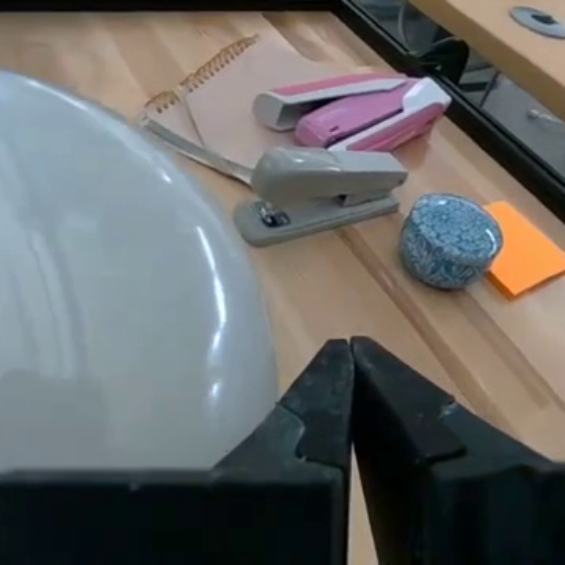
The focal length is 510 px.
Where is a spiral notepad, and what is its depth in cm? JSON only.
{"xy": [196, 116], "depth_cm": 37.8}
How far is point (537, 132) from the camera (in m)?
0.478
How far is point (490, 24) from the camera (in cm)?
53.1
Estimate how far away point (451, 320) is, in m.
0.318
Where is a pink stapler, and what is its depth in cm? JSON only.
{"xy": [353, 112], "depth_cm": 39.1}
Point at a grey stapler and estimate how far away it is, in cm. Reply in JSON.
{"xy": [322, 189], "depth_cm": 32.1}
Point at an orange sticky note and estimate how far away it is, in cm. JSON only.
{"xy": [531, 261], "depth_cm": 36.3}
